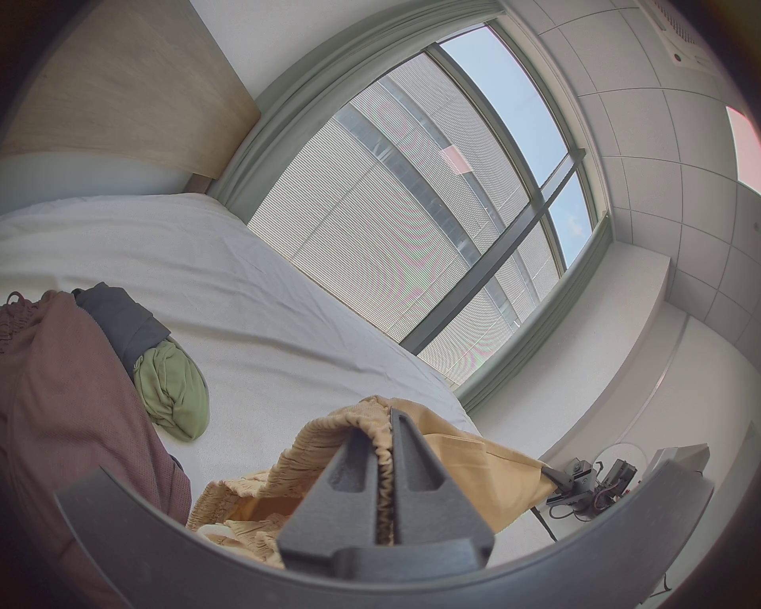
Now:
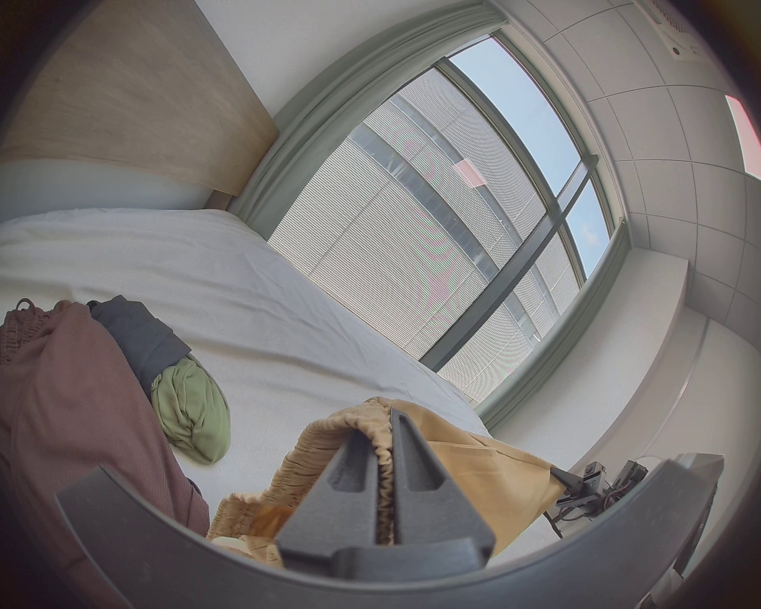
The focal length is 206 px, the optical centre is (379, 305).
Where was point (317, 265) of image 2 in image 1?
[299, 249]
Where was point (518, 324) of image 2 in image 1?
[499, 311]
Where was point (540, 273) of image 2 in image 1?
[523, 261]
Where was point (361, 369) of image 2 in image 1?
[340, 351]
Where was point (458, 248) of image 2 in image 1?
[442, 234]
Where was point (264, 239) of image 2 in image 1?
[244, 223]
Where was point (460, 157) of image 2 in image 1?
[448, 143]
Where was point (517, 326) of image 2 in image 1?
[498, 312]
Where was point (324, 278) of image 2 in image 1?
[306, 261]
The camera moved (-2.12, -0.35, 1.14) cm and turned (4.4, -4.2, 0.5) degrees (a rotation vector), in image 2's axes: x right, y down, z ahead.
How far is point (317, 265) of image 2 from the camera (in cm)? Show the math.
In image 1: (299, 249)
Lens distortion: small
With the camera's turn undone = (299, 249) rotated by (-4.4, 4.2, -0.5) degrees = (317, 267)
Parallax in y = 267 - 265 = 2 px, too small to triangulate
Depth ≈ 116.7 cm
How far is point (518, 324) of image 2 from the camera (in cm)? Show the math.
In image 1: (499, 311)
Lens distortion: too large to triangulate
Depth ≈ 150.3 cm
